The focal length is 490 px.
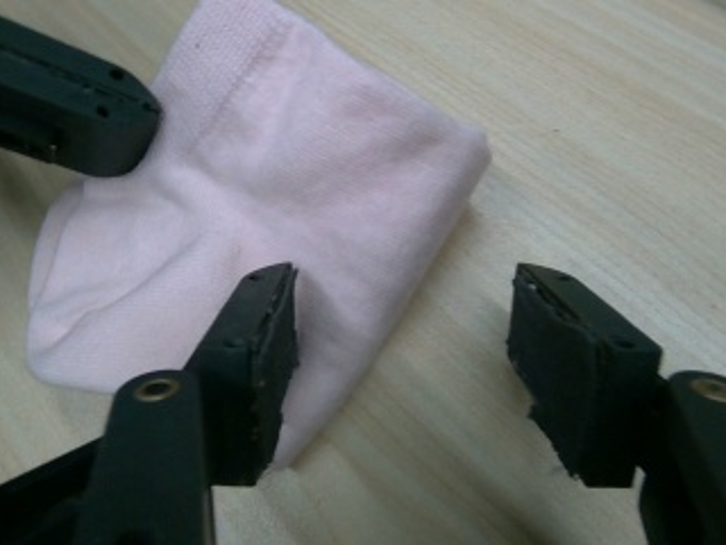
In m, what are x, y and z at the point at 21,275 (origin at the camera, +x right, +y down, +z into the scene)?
(-0.092, 0.001, 0.132)

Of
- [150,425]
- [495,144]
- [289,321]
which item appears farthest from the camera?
[495,144]

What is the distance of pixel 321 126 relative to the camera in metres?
0.10

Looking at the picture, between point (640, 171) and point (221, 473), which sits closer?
point (221, 473)

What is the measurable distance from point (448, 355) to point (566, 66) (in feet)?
0.28

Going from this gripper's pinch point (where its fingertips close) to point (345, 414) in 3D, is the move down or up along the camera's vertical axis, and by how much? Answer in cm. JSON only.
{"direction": "down", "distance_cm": 2.5}

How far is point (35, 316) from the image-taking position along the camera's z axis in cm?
10.0

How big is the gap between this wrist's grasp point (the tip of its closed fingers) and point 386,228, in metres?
0.02

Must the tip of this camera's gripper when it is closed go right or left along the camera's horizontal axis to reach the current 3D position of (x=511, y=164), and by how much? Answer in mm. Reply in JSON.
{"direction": "right", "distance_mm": 30}

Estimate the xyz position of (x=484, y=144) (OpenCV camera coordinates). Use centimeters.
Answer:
(2.3, -2.4, 9.3)

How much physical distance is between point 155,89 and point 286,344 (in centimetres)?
7.5

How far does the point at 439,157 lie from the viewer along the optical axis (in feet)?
0.31

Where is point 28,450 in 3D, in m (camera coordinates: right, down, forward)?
(-0.079, 0.042, 0.115)

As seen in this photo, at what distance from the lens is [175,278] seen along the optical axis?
0.314 ft

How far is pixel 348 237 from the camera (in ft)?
0.34

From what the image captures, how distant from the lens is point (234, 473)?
0.06m

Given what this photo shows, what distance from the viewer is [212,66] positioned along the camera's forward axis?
10.8 cm

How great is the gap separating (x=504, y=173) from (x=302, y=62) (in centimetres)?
5.6

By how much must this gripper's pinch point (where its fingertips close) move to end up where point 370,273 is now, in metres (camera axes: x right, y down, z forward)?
(-0.006, -0.006, -0.009)

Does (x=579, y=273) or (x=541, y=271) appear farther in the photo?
(x=579, y=273)

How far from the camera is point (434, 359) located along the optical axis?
0.11 m

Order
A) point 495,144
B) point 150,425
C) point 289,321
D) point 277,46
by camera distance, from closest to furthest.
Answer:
1. point 150,425
2. point 289,321
3. point 277,46
4. point 495,144

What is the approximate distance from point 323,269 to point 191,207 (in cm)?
3.5

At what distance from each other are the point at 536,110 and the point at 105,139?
0.350 ft

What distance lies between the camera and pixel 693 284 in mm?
109

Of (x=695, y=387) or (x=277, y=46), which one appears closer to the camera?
(x=695, y=387)
